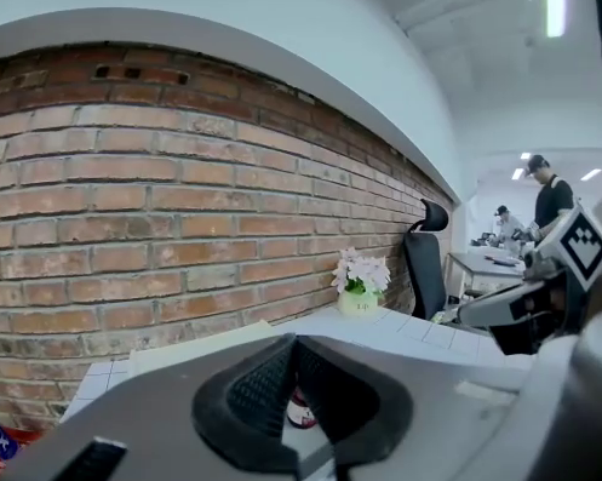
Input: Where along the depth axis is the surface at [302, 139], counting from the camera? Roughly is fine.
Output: approx. 52 centimeters
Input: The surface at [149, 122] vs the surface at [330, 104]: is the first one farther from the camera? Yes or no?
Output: no
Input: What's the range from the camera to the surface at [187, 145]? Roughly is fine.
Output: approx. 33 centimeters
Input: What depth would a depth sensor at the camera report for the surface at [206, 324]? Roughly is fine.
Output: approx. 36 centimeters
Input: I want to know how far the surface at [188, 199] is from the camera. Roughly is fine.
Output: approx. 34 centimeters
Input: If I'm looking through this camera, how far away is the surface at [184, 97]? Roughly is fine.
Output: approx. 31 centimeters
